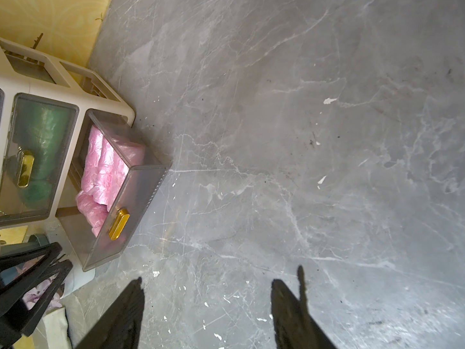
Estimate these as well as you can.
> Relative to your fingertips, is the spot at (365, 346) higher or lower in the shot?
The spot at (365, 346) is lower in the shot.
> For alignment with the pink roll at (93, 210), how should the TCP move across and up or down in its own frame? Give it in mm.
To center the pink roll at (93, 210) on the tool axis, the gripper moves 169 mm to the left and 116 mm down.
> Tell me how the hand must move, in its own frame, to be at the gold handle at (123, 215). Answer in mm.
Move the gripper 105 mm to the left, 92 mm down and 166 mm forward.
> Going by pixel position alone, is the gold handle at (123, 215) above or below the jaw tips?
In the 2D image, the gold handle at (123, 215) is above the jaw tips.
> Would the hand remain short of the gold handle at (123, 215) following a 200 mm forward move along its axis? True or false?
false
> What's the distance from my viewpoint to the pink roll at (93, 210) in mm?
334 mm.
